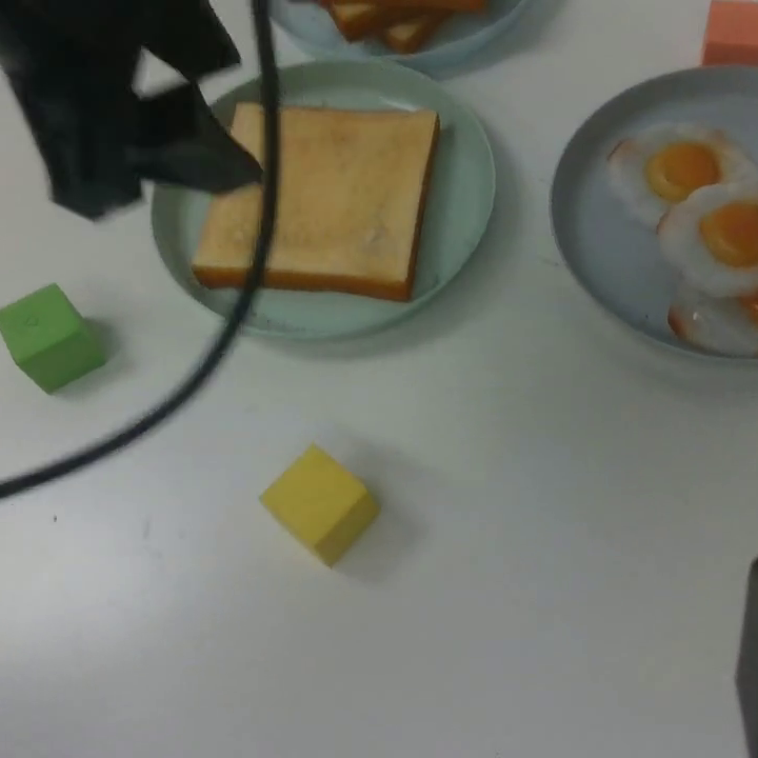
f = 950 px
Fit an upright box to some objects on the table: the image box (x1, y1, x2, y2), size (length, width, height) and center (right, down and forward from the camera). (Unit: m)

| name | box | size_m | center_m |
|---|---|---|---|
| yellow cube | [261, 445, 379, 565] | [0.036, 0.035, 0.035] | [-0.025, 0.060, 0.433] |

